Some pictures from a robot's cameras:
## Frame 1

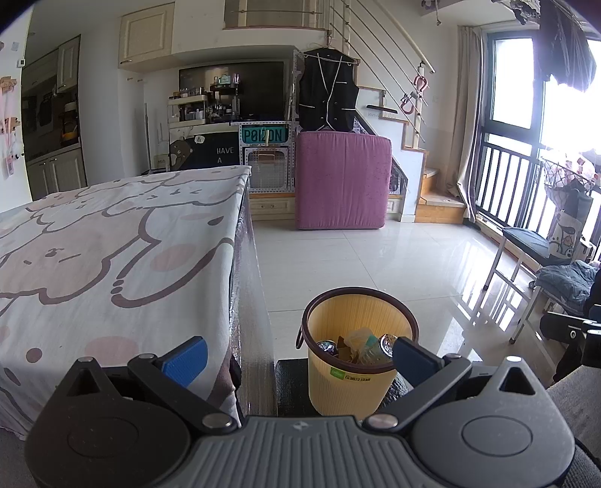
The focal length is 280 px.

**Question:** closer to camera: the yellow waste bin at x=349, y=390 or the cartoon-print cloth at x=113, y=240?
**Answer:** The cartoon-print cloth, I think.

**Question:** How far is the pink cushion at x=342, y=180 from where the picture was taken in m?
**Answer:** It's 2.02 metres away.

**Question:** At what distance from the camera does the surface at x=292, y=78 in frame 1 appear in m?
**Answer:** It's roughly 1.76 metres from the lens.

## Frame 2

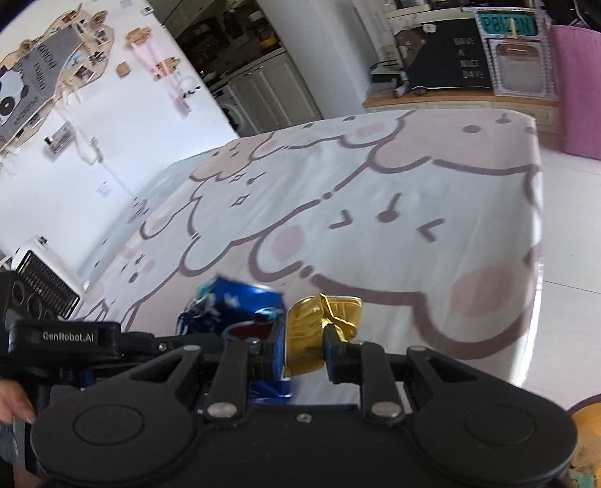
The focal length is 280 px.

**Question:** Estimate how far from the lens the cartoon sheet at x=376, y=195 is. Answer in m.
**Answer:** It's 0.29 metres away.

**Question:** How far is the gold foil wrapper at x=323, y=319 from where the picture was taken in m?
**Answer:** Roughly 0.14 metres.

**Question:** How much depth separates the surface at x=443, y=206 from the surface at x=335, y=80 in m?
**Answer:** About 1.60 metres further away.

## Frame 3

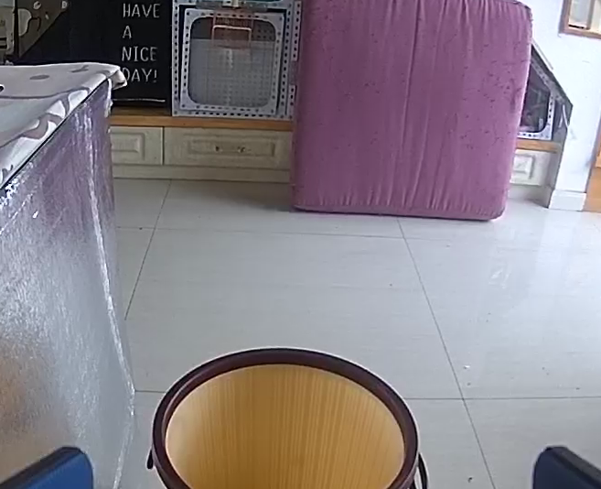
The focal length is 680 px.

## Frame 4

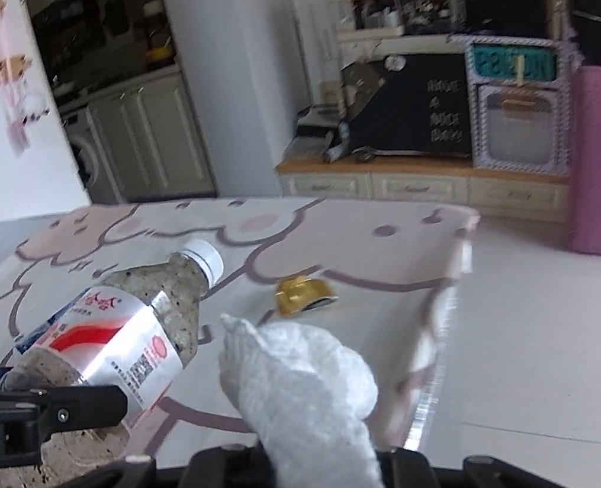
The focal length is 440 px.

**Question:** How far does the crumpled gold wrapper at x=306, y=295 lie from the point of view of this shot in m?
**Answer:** Estimated at 0.35 metres.

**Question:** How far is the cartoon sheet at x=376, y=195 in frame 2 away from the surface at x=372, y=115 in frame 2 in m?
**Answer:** roughly 0.24 metres

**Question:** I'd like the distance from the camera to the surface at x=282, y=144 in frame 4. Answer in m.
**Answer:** Looks like 2.39 metres.

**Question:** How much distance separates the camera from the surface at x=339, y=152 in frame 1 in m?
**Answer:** About 1.92 metres.

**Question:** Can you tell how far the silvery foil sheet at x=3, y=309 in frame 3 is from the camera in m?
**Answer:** Approximately 0.49 metres.

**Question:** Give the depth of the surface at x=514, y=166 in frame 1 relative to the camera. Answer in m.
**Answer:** 1.92 metres.

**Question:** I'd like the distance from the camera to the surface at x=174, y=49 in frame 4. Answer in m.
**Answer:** Somewhere near 2.26 metres.

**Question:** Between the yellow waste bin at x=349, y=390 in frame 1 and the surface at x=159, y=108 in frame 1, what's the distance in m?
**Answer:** Somewhere around 2.76 metres.

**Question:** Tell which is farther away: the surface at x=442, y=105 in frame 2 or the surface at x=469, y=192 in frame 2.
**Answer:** The surface at x=442, y=105 in frame 2 sits farther back.

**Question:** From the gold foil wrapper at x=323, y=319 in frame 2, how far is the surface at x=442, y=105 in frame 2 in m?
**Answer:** About 2.00 metres apart.

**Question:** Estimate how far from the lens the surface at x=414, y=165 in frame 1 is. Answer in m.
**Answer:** Depth: 2.21 metres.

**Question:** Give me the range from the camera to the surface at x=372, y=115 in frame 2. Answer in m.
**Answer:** It's about 0.44 metres away.

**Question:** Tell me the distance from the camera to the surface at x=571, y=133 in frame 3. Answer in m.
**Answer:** Somewhere near 2.40 metres.

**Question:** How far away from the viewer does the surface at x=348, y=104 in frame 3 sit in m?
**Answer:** Depth: 2.13 metres.

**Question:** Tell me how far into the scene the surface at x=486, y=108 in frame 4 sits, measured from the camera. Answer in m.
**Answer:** Around 1.70 metres.

